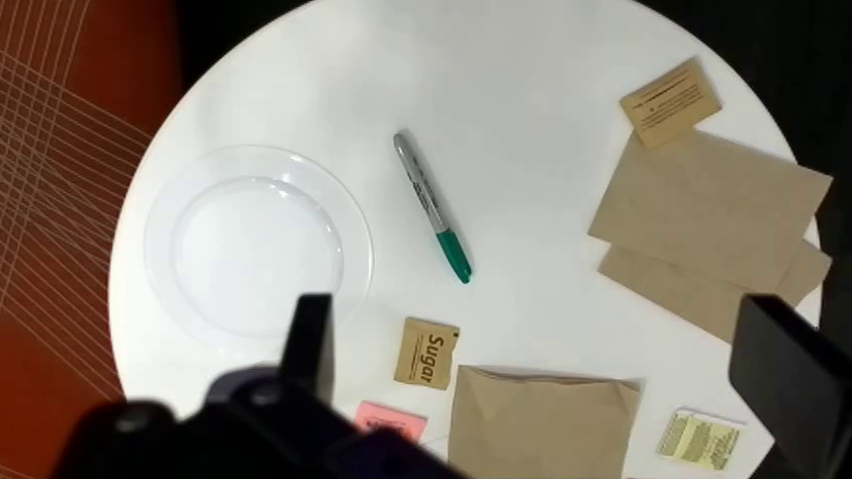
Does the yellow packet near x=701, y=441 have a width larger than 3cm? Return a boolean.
true
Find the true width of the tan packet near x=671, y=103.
6.5cm
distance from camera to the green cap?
59.9cm
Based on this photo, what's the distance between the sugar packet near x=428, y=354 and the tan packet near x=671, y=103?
28.3cm
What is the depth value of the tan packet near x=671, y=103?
56.3cm
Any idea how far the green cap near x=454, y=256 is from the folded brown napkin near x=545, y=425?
18.8cm
